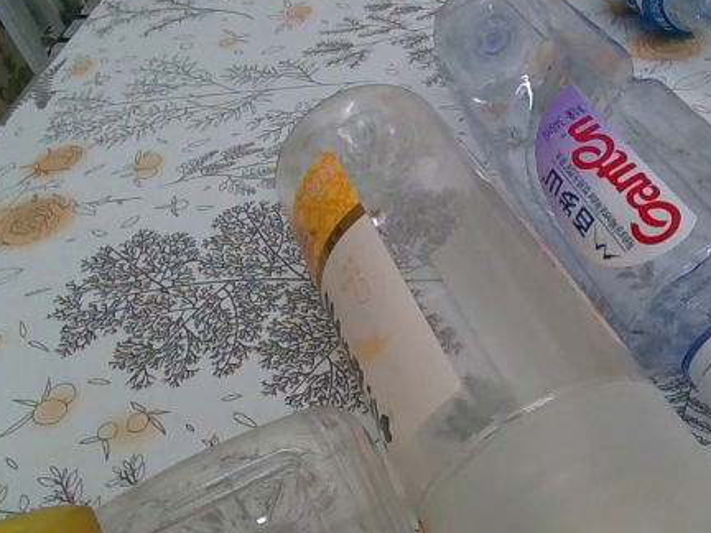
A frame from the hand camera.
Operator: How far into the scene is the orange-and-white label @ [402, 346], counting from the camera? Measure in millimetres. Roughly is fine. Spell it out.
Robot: One hundred thirty-one millimetres.
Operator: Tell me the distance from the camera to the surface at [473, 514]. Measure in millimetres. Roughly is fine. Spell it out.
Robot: One hundred eleven millimetres.
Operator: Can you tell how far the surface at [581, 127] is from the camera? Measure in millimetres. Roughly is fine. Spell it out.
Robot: One hundred seventy-one millimetres.
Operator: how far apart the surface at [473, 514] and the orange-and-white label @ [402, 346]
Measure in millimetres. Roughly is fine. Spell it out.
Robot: Thirty-six millimetres.
